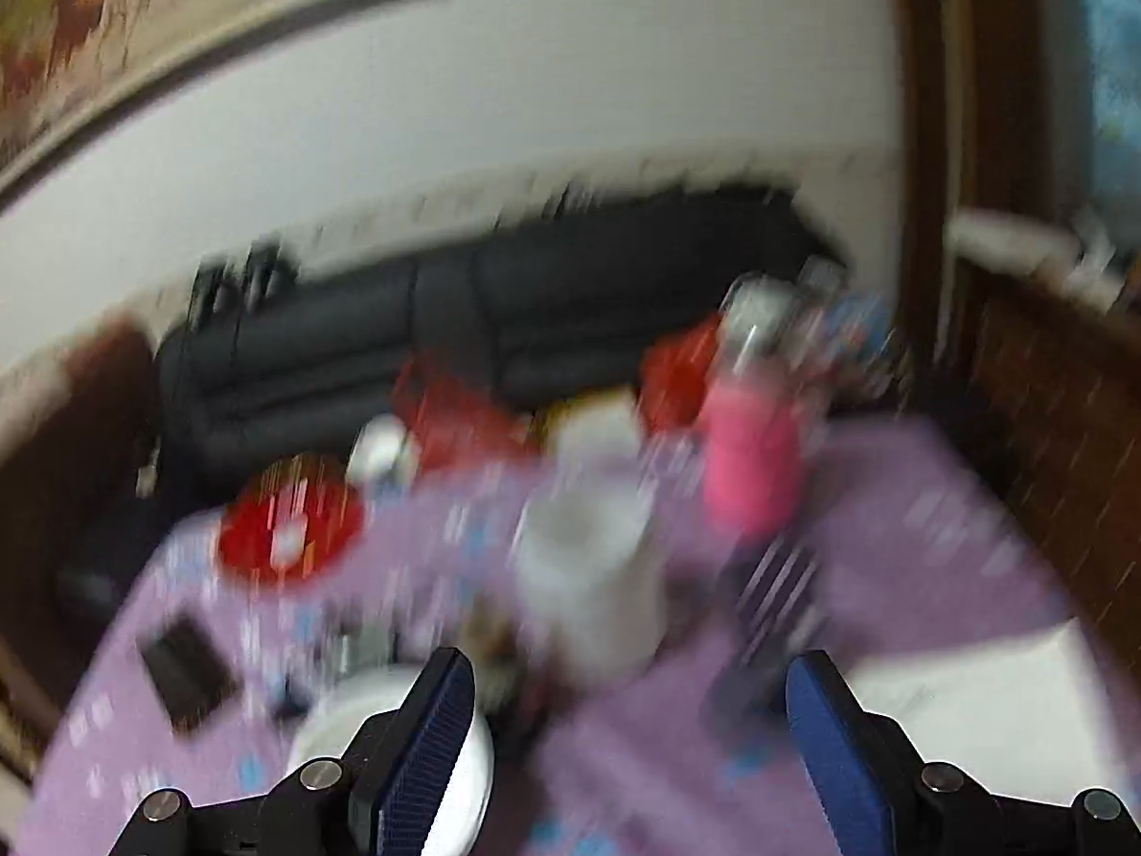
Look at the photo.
Physically, the white cup is about 5.3 inches in length.
A grasp on the white cup requires a jaw opening of about 3.5 inches.
In camera coordinates, the red dish located at (299, 518) has a depth of 22.1 inches.
The white cup sits 13.6 inches from the camera.
